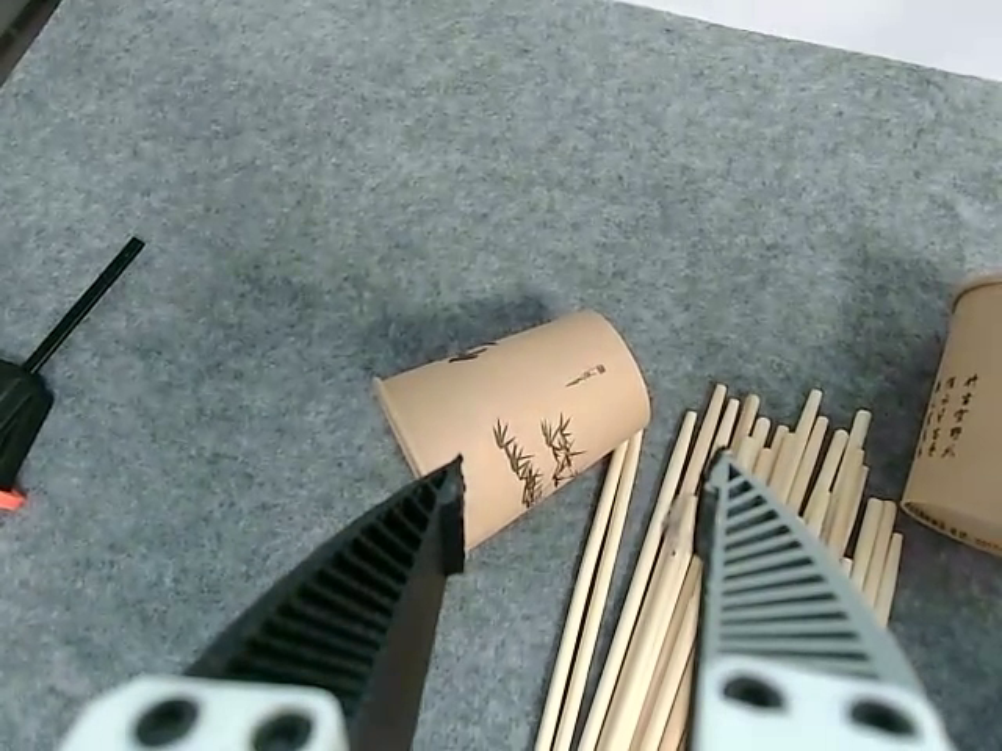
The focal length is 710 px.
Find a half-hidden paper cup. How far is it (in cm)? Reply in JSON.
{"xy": [537, 402], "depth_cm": 24.4}
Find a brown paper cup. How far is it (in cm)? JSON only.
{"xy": [955, 481], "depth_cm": 23.9}
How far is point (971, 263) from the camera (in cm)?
31.0
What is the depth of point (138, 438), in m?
0.32
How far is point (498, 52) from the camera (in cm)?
37.1
